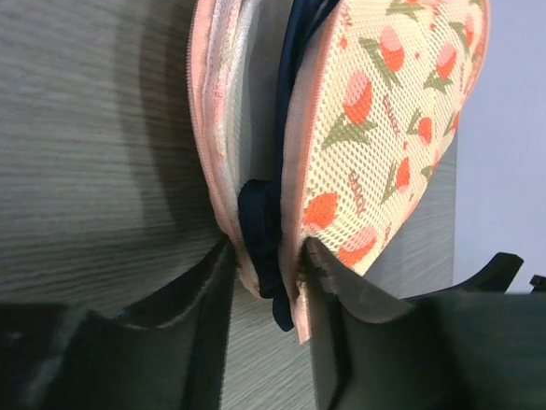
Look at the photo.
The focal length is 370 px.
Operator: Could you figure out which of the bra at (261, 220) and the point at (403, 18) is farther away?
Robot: the point at (403, 18)
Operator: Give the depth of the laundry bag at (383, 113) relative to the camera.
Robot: around 16.7 cm
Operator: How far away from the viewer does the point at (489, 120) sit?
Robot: around 64.7 cm
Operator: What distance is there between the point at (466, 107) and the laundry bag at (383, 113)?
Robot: around 60.6 cm
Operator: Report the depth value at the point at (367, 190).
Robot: around 16.3 cm
